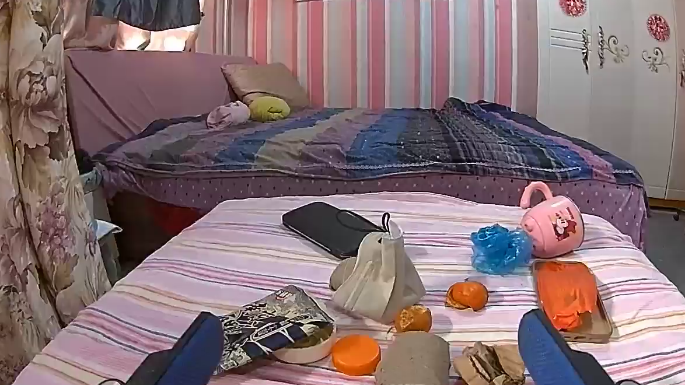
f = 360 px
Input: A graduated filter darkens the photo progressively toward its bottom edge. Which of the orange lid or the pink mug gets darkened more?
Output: The orange lid
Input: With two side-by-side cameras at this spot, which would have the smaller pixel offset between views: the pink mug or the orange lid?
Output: The pink mug
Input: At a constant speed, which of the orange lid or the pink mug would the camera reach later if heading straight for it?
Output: The pink mug
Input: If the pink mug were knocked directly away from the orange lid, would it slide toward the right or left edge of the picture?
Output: Right
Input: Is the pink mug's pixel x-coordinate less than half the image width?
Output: No
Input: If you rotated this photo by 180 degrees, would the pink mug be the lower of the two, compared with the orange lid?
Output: Yes
